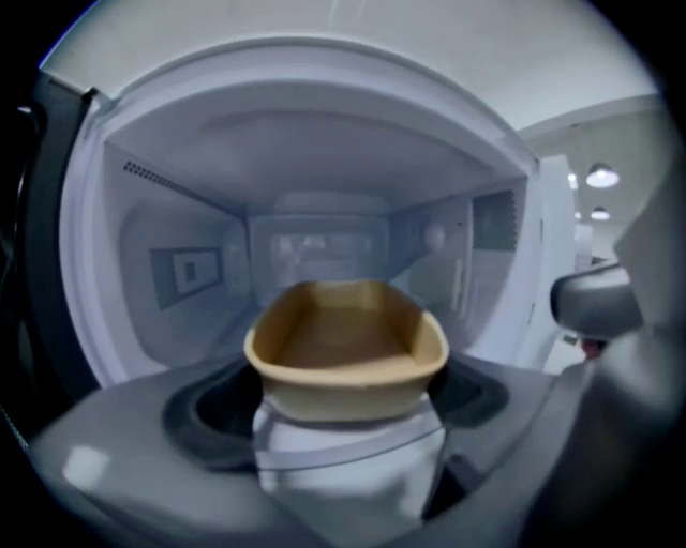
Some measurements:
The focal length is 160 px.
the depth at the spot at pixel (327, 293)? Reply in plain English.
From the look of it, the spot at pixel (327, 293) is 21.0 centimetres from the camera.
